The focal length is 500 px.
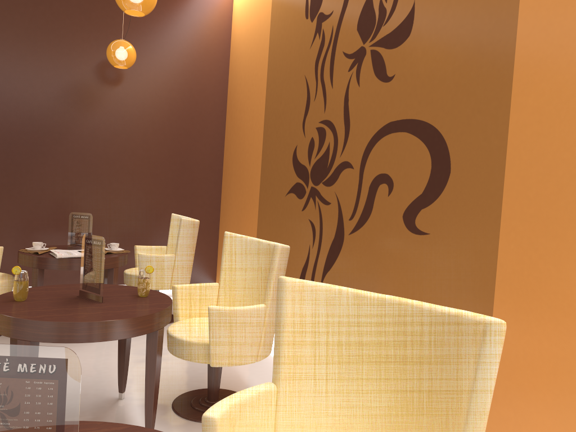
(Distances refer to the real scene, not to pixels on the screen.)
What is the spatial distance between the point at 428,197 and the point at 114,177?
4316 millimetres

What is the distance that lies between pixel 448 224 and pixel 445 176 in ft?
0.74

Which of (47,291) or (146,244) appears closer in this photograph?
(47,291)

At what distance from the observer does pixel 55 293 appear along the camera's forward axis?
8.78 feet

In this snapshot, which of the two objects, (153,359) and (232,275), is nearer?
(153,359)

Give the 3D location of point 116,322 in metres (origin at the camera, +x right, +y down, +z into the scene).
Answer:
(-0.77, 0.48, 2.24)

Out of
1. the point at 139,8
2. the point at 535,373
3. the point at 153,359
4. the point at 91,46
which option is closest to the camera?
the point at 535,373

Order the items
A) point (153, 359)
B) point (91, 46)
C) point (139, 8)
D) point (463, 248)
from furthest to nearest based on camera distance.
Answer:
point (91, 46) > point (139, 8) > point (153, 359) > point (463, 248)

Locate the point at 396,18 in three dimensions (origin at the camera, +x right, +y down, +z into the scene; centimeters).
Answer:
(60, -109, 277)

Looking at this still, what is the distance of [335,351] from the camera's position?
1.65 meters

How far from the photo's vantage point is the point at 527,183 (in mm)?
1886

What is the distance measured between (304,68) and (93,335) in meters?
2.64

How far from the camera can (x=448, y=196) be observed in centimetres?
230

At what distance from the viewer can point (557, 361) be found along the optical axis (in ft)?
5.68

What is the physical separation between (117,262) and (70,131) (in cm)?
215

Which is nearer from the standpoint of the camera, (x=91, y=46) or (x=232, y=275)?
(x=232, y=275)

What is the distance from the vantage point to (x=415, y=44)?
2589 millimetres

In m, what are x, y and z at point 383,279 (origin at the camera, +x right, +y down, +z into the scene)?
(0.53, 0.35, 2.77)

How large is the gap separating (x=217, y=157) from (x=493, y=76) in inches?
177

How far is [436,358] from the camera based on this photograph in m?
1.45

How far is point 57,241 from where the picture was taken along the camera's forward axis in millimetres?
5566

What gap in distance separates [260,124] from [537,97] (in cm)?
335

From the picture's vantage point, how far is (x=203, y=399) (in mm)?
2993
